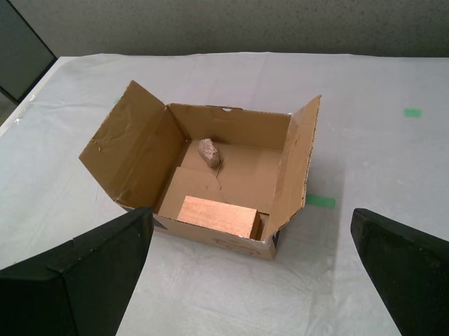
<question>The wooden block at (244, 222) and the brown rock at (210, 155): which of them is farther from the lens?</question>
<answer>The brown rock.</answer>
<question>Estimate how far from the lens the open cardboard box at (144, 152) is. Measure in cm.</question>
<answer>44.9 cm.</answer>
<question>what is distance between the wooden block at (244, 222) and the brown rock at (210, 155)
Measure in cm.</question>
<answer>14.2 cm.</answer>
